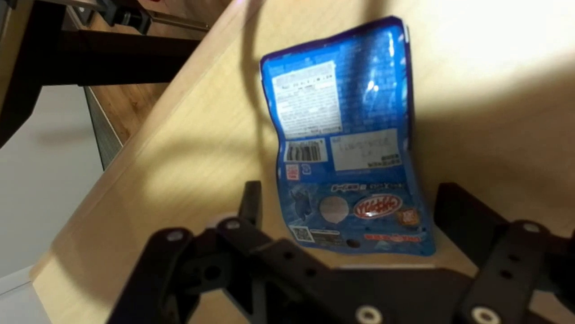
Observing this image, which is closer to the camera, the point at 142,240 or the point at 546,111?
the point at 546,111

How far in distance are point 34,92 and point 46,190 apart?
3.858 feet

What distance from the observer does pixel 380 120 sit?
157 millimetres

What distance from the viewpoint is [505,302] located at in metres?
0.07

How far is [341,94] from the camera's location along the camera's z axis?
164mm

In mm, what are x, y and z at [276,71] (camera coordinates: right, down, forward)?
(-7, -50, 179)

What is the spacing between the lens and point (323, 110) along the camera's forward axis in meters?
0.17

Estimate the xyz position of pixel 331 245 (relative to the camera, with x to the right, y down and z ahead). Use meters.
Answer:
(0.024, 0.048, 0.190)

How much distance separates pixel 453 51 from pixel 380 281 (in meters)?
0.11

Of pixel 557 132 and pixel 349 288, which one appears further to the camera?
pixel 557 132

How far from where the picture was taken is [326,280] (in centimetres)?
8.3

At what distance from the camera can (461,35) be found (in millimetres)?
146

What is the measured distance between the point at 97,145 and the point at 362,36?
66.41 inches

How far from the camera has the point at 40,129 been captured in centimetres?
142.8

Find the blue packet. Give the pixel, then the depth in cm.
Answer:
[346, 175], 17.3 cm

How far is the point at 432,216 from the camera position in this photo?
0.557 feet

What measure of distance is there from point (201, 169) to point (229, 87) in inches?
2.76
